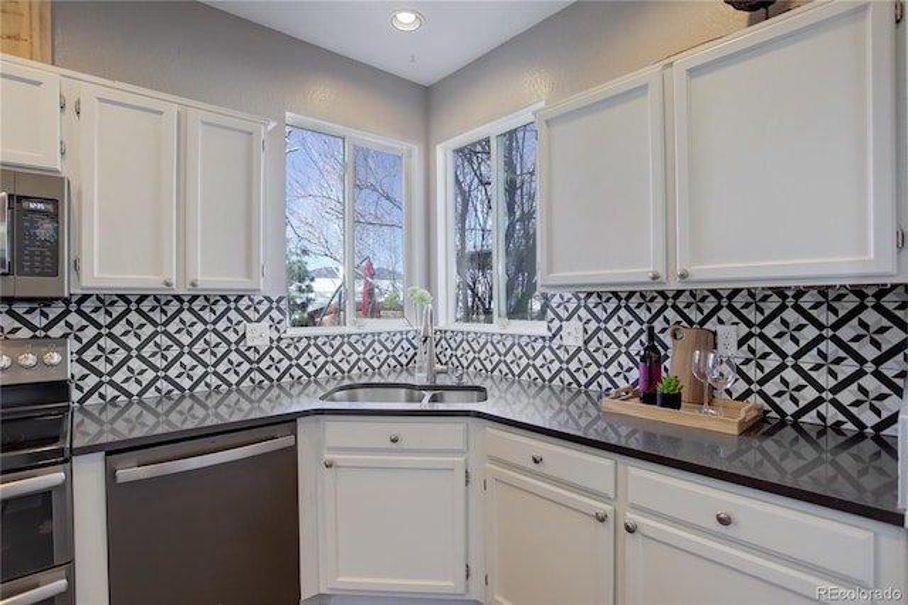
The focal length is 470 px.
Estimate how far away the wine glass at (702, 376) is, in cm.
156.4
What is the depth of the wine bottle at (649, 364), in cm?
180.2
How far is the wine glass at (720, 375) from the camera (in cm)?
154.8
